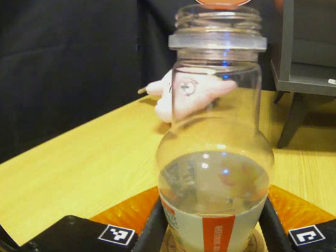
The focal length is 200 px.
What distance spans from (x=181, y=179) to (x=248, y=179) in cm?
3.1

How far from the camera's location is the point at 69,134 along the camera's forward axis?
37.0cm

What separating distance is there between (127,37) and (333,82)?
777 millimetres

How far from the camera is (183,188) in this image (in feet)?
0.29

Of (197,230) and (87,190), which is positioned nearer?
(197,230)

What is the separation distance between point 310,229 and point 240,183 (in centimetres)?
4.7

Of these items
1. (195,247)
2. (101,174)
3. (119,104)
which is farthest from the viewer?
(119,104)

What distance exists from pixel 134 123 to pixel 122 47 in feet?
1.71

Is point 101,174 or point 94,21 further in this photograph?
point 94,21

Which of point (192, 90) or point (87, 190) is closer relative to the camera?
point (192, 90)

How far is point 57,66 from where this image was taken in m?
0.61

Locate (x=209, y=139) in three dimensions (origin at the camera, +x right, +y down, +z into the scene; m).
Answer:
(0.018, 0.007, 0.086)

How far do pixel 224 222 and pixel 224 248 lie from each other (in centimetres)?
3.7

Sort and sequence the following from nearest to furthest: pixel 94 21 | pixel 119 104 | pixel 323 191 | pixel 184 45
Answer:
pixel 184 45, pixel 323 191, pixel 94 21, pixel 119 104

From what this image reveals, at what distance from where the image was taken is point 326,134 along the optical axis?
11.23 inches

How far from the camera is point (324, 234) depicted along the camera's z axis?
0.185ft

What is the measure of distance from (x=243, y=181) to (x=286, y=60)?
215 millimetres

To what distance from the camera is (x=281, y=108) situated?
0.43 m

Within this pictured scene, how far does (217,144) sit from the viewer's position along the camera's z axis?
85 mm

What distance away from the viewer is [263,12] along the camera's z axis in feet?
1.75

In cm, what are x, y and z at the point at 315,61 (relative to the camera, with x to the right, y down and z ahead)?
(35.7, -17.3, 36.0)

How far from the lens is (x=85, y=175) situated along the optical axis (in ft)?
0.84

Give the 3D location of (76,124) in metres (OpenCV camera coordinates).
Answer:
(-0.367, 0.004, 0.726)
